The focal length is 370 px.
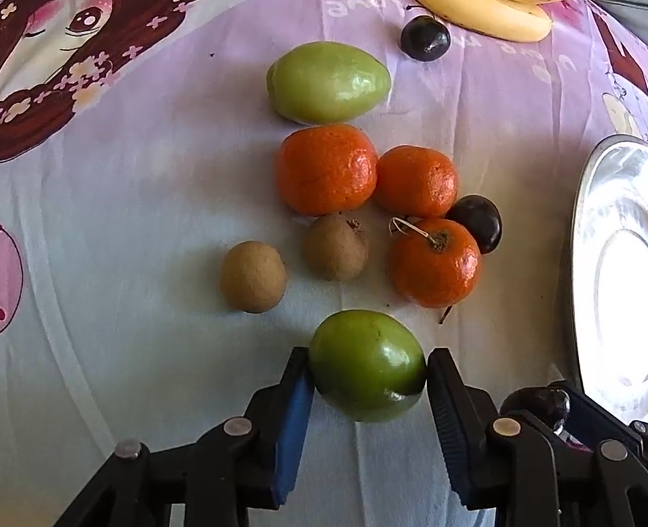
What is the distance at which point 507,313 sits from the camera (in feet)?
0.538

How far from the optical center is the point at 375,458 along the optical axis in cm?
13.7

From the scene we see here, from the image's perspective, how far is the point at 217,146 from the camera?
0.494 ft

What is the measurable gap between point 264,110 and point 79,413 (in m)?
0.154

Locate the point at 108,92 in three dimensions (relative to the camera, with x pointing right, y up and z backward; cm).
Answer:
(-10.8, 8.2, -14.4)

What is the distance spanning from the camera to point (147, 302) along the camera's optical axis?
133mm

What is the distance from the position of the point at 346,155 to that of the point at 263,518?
0.482 feet

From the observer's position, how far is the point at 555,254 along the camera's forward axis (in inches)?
7.01

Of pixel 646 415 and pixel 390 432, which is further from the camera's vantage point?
pixel 646 415

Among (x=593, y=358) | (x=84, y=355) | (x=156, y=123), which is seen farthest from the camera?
(x=593, y=358)

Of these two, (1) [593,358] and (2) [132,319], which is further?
(1) [593,358]

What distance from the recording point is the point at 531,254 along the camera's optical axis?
174 millimetres

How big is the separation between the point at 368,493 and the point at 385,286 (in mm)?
90

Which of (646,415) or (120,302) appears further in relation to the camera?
(646,415)

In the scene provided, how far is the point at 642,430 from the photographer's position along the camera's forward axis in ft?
0.326

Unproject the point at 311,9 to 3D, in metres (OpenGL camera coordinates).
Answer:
(-0.012, 0.144, -0.174)

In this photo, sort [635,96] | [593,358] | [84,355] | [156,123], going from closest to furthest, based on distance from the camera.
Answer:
1. [84,355]
2. [156,123]
3. [593,358]
4. [635,96]

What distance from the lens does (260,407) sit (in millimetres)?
92

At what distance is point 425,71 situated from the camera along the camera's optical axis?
18.5cm

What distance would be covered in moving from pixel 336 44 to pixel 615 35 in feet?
1.332

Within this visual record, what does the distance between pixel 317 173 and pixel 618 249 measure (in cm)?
22.0

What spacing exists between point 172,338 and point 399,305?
0.310 ft

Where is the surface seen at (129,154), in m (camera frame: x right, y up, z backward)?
(-0.087, 0.047, -0.142)
